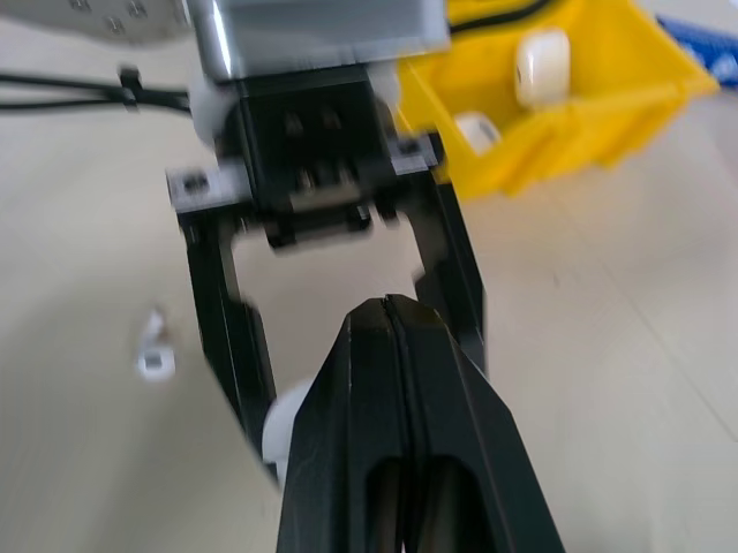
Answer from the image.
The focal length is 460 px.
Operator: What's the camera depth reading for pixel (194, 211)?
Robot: 0.122 m
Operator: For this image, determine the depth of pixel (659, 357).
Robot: 0.277 m
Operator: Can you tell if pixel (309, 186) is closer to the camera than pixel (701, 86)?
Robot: Yes
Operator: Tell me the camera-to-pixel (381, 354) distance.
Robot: 0.070 m
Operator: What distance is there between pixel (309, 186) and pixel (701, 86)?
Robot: 0.328 m
